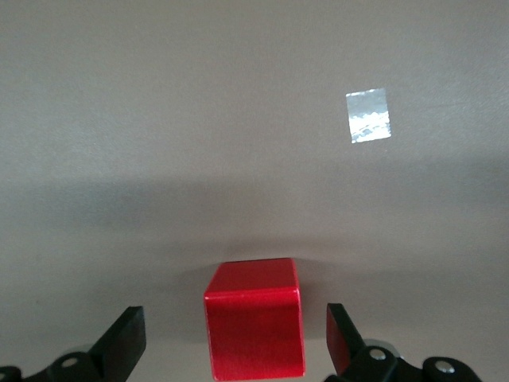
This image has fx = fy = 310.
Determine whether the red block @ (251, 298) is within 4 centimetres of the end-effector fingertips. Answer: Yes.
